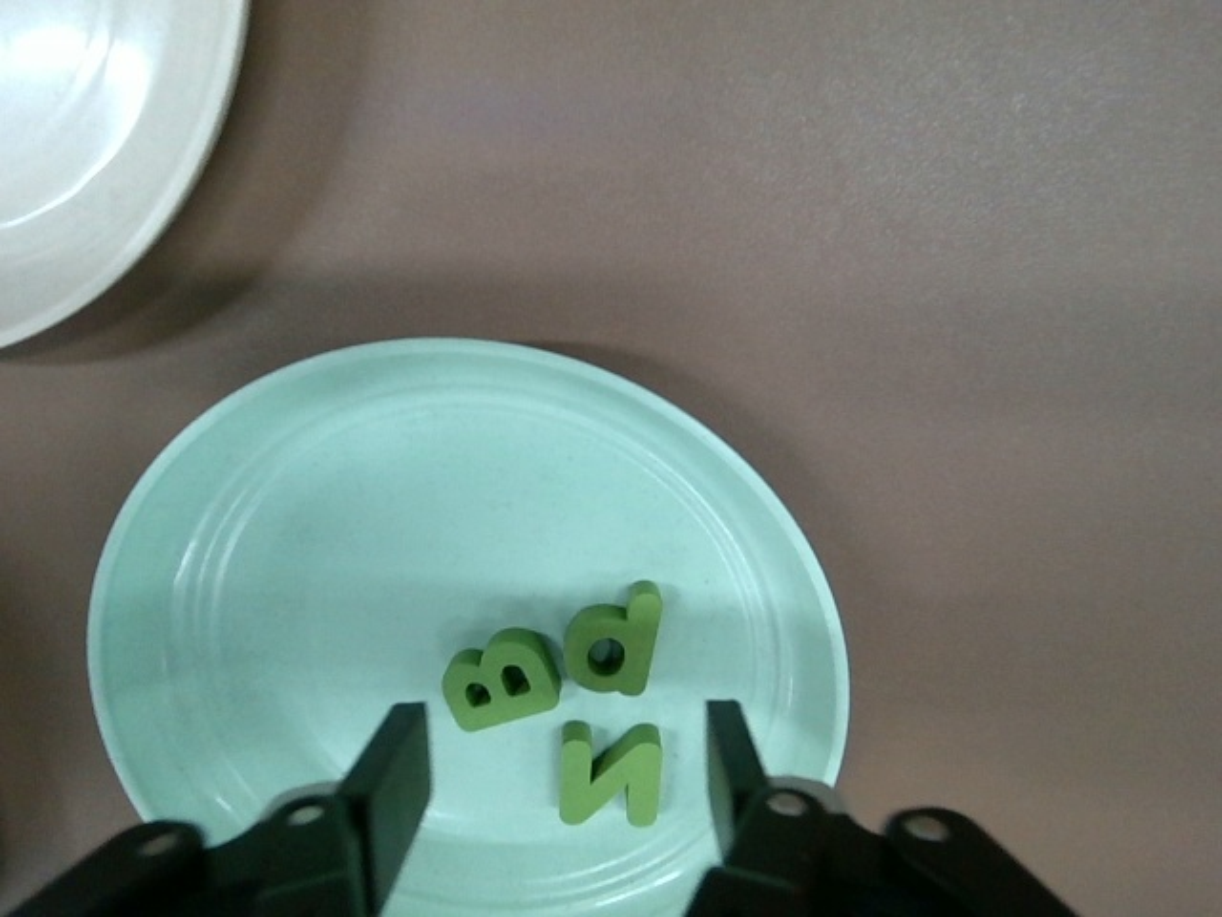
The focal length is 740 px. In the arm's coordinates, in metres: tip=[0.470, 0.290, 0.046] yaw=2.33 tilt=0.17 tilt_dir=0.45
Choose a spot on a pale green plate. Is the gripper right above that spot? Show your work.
Pale green plate: at (287, 554)
Spot straight below the gripper: (581, 639)
Offset right in the picture ≈ -0.083 m
Offset up in the picture ≈ 0.022 m
Picture right, in the arm's axes = (cos(yaw), sin(yaw)) = (cos(2.33), sin(2.33)) = (-0.688, 0.725)
Picture up, in the arm's axes = (-sin(yaw), cos(yaw)) = (-0.725, -0.688)
Move = offset right × picture right + offset up × picture up = -0.083 × (-0.688, 0.725) + 0.022 × (-0.725, -0.688) = (0.041, -0.075) m
Target = tip + move = (0.470, 0.290) + (0.041, -0.075) = (0.511, 0.215) m
Length of the move = √(0.041² + (-0.075)²) = 0.085 m
Lined up (within 0.02 m)? 0.085 ≥ 0.02, so no
